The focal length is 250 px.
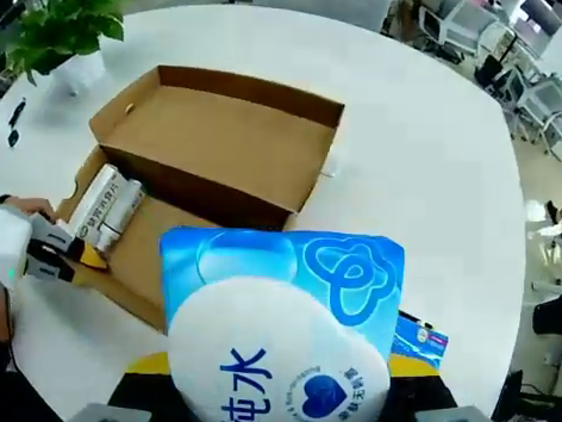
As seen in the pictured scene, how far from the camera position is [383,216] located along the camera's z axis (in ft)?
1.115

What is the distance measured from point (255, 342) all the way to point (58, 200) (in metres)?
0.493

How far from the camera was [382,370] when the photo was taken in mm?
64

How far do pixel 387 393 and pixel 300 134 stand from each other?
0.937ft

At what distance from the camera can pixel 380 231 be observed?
330 millimetres

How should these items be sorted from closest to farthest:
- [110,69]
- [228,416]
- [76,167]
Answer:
1. [228,416]
2. [76,167]
3. [110,69]

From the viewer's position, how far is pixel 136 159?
10.60 inches

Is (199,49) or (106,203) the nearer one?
(106,203)

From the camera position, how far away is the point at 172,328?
0.066 metres

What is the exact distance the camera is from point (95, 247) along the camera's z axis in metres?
0.279

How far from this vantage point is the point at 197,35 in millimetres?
554

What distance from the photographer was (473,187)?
37.5 cm

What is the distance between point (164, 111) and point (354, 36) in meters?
0.581

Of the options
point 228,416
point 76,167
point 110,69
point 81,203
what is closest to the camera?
point 228,416

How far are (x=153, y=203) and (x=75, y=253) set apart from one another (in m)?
0.136

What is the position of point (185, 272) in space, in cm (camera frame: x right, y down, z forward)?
(-3.0, 1.8, 7.2)

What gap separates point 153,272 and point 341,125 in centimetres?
37.0

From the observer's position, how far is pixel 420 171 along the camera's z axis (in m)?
0.378

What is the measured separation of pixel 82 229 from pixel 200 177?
0.186 metres

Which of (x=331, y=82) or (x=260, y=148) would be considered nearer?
(x=260, y=148)

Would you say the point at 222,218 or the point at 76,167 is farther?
the point at 76,167

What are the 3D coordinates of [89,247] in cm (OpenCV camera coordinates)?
(-24.7, 3.9, 25.2)

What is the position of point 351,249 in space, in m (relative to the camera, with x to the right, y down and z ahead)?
(0.022, 0.012, 0.075)
